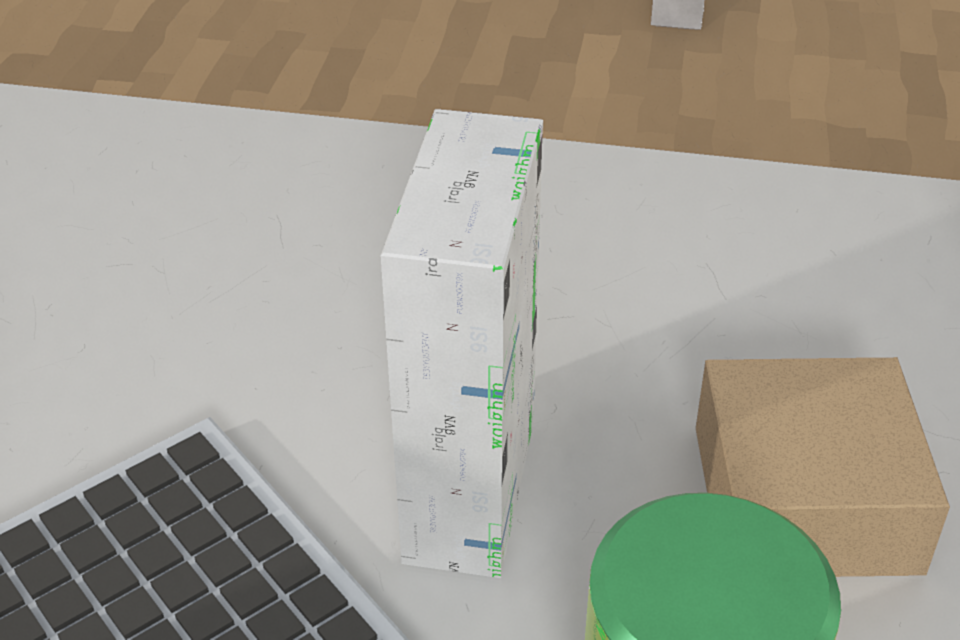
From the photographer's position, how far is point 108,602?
0.516 meters

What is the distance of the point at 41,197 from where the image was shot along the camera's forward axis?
72.8 centimetres

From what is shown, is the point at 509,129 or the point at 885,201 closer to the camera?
the point at 509,129

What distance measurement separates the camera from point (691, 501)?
427 millimetres

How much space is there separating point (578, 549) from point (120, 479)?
18.8 centimetres

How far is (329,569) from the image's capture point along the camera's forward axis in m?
0.527

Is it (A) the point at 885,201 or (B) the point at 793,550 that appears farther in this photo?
(A) the point at 885,201

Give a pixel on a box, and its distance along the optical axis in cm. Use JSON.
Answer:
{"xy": [463, 337], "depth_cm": 45.7}

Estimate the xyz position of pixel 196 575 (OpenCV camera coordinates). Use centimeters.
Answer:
(-10.8, 9.7, 52.2)

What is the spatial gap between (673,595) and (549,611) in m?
0.136

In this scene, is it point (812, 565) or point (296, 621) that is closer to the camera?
point (812, 565)

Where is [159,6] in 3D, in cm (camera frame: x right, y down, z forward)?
(-52.8, -51.6, 225.7)

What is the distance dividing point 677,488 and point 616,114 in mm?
1491

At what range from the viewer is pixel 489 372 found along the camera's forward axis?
1.528 feet

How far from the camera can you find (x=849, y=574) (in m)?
0.539

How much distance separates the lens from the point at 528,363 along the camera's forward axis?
54.9cm

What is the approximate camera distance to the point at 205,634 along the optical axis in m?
0.502

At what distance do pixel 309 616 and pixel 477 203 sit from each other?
0.168 metres
